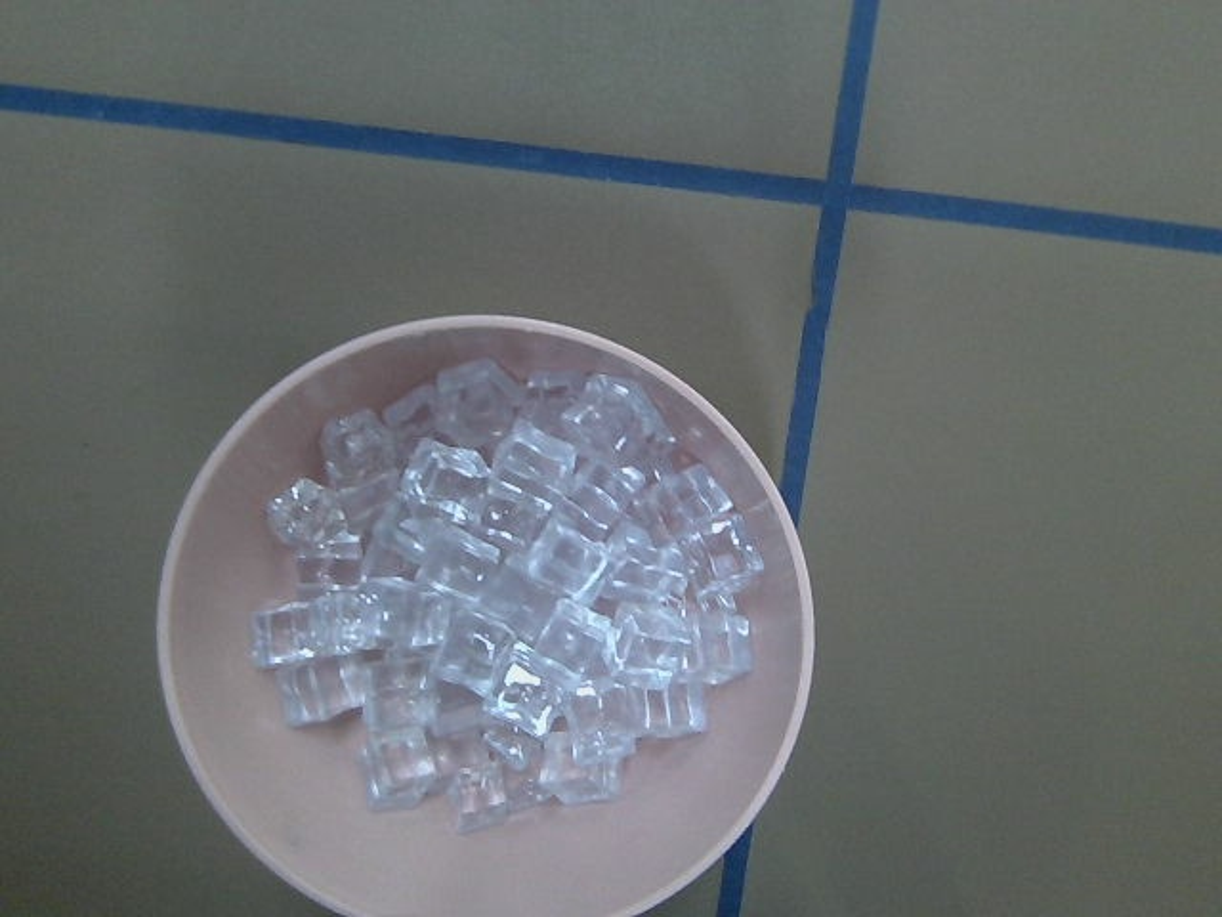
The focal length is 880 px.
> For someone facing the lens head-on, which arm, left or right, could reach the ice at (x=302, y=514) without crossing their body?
right
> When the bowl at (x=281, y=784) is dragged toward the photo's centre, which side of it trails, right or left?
left
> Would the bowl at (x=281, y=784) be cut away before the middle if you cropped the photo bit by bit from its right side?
no
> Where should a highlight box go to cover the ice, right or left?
left
